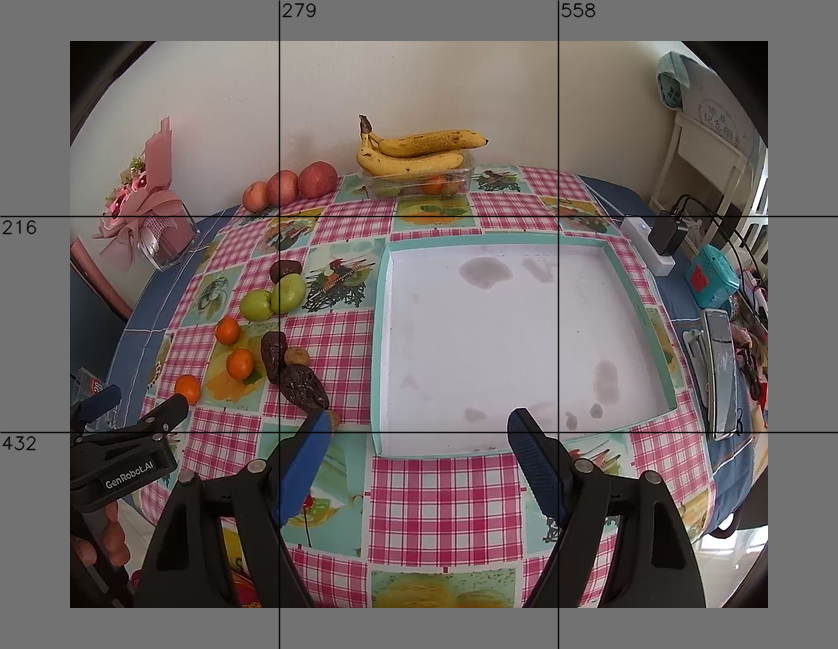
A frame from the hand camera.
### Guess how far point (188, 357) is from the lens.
0.289 meters

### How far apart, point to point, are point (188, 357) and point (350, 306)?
0.271 meters

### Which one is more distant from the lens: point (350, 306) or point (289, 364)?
point (350, 306)

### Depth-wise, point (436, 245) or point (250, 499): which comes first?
point (250, 499)

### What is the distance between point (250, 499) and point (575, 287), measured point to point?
0.343 meters

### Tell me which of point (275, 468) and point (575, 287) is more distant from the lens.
point (575, 287)

